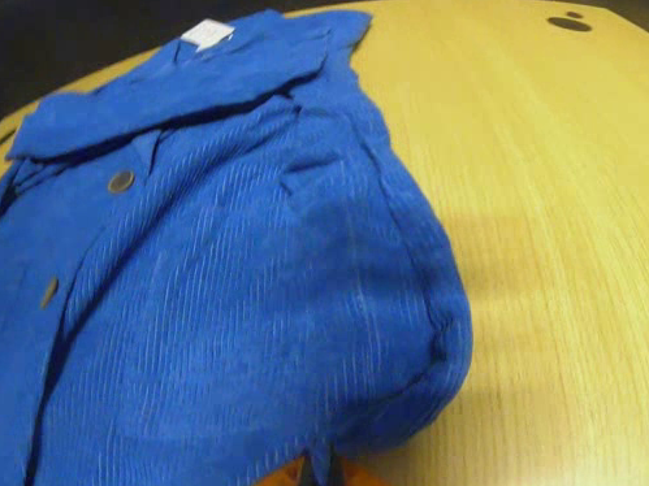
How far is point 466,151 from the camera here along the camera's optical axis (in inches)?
9.63

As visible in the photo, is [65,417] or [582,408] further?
[65,417]

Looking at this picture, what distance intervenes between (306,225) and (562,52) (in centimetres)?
34.4

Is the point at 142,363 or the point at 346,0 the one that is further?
the point at 346,0

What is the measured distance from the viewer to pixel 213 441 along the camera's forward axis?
15.3cm

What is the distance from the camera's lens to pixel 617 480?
10.8 cm

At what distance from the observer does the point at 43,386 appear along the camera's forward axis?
0.179 metres

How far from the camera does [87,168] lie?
0.343 metres

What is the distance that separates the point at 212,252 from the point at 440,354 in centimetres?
13.6

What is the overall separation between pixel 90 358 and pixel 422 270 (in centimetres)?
17.9

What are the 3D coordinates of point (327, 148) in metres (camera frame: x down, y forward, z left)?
(-0.063, 0.237, -0.002)

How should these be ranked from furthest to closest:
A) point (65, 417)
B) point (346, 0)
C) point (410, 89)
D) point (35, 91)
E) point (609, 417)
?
point (35, 91) → point (346, 0) → point (410, 89) → point (65, 417) → point (609, 417)

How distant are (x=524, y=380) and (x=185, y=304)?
6.59 inches

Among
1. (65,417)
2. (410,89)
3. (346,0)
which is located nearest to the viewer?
(65,417)

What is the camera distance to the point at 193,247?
0.755ft

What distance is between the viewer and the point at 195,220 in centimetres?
24.5

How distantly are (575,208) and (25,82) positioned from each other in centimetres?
89.9

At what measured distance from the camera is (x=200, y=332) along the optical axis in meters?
0.192

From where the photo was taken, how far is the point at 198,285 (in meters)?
0.212

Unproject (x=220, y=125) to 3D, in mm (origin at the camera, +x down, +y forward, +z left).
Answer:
(-109, 314, 81)

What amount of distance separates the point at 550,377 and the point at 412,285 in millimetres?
75

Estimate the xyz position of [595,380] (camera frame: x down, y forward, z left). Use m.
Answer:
(0.059, 0.140, -0.116)

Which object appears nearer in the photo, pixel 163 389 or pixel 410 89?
pixel 163 389
